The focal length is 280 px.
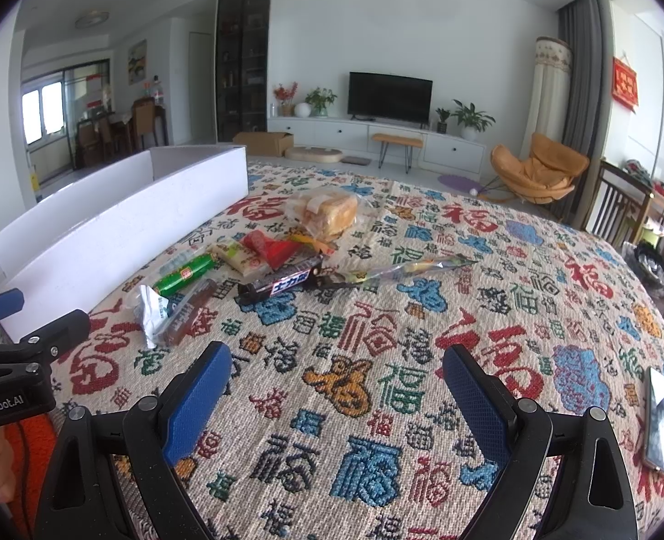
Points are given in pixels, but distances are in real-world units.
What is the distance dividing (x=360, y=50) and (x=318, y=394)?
10.169 feet

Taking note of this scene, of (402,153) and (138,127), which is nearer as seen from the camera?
(402,153)

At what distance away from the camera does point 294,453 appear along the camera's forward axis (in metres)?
0.164

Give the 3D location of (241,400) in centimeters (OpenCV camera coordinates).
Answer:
(-7.1, 10.2, 19.6)

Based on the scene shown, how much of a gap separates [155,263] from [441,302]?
0.373m

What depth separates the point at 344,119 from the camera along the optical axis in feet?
8.695

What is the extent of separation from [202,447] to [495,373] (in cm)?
25.6

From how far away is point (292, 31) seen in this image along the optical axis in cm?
225.2

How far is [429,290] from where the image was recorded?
0.318m

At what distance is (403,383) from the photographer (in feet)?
0.705

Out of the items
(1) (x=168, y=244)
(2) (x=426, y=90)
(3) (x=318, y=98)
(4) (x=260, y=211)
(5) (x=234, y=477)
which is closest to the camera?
(5) (x=234, y=477)

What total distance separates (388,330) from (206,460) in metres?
0.197

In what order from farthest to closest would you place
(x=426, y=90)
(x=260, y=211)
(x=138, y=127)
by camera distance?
(x=138, y=127)
(x=426, y=90)
(x=260, y=211)

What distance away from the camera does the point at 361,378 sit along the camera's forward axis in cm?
21.9

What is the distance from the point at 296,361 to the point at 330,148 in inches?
113.46

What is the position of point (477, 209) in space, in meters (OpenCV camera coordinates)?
(0.315, -0.130, 0.542)

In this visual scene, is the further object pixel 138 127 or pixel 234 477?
pixel 138 127

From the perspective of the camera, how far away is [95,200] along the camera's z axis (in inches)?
16.99

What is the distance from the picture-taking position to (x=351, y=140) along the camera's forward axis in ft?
8.741

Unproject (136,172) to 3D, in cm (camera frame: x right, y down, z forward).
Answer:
(-46.1, -22.7, 52.0)

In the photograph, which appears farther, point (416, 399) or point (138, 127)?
point (138, 127)

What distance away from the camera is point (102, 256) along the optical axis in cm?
25.6

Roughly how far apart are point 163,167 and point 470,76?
9.352 feet
